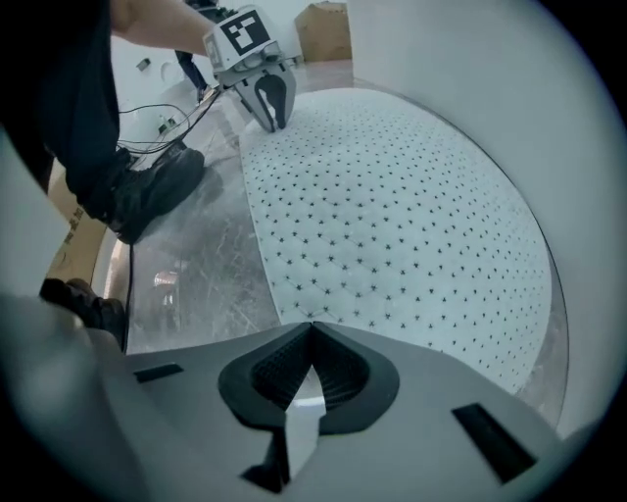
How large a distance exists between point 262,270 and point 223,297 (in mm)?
49

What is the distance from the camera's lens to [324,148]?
0.171 meters

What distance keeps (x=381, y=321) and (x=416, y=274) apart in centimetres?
4.7

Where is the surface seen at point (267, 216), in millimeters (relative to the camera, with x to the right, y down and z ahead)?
(-48, -39, 150)

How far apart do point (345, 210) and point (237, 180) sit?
161mm

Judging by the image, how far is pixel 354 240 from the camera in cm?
12.2

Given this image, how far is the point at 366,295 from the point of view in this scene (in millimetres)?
105

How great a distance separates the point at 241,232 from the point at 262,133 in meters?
0.223

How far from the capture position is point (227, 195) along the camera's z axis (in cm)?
17.8

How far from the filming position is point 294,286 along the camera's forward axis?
0.389 feet

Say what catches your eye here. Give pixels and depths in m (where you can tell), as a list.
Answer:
- cardboard box [323,28]
- mat [392,215]: 0.123 m

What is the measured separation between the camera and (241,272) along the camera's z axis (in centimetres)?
13.4

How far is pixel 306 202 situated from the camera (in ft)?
0.476

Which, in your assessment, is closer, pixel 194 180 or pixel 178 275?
pixel 178 275

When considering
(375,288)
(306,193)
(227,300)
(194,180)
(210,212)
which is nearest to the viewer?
(375,288)

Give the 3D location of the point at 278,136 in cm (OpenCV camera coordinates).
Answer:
(-5.8, -19.9, 21.1)

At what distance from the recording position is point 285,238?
0.136m

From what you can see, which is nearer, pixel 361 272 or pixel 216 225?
pixel 361 272
